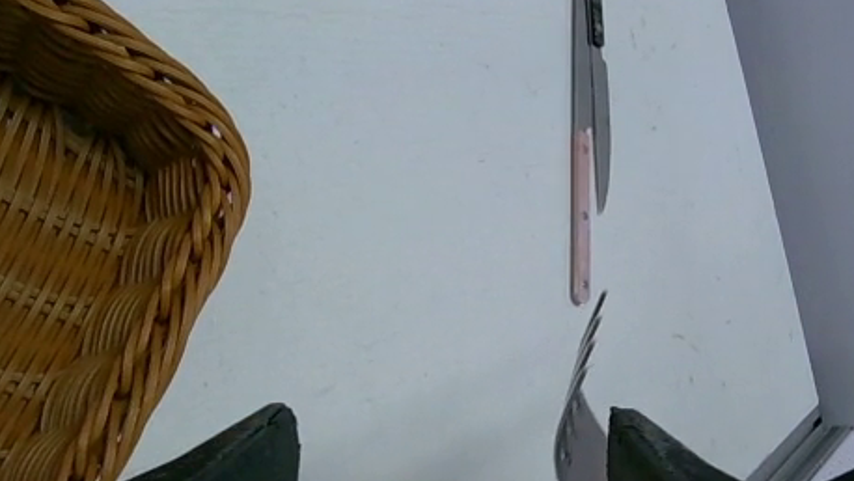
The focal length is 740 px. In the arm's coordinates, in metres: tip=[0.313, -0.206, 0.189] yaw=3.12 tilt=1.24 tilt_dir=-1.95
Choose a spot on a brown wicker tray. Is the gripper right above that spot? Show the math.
Brown wicker tray: pixel (73, 174)
Spot straight below the gripper: (123, 451)
Gap right in the image: about -0.031 m
Gap up in the image: about 0.097 m
Image right, in the arm's axes = (cos(yaw), sin(yaw)) = (cos(3.12), sin(3.12)) = (-1.000, 0.022)
Image up, in the arm's axes = (-sin(yaw), cos(yaw)) = (-0.022, -1.000)
Move = gap right * image right + gap up * image up = -0.031 * (-1.000, 0.022) + 0.097 * (-0.022, -1.000) = (0.029, -0.098) m
Goal = tip + move = (0.313, -0.206) + (0.029, -0.098) = (0.342, -0.304) m
Distance to move = sqrt(0.029^2 + (-0.098)^2) = 0.102 m
Lined up (within 0.02 m)? 0.102 >= 0.02, so no
